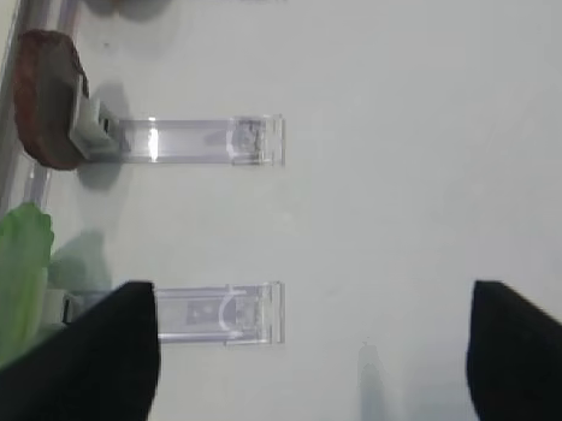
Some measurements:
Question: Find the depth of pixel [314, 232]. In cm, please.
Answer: roughly 40.4 cm

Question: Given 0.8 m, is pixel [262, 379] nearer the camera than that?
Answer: yes

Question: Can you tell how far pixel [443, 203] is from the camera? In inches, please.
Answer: roughly 16.1 in

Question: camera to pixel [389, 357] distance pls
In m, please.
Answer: roughly 0.372 m

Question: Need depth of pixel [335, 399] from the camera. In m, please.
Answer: roughly 0.364 m

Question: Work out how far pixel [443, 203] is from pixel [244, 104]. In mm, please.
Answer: roughly 164 mm

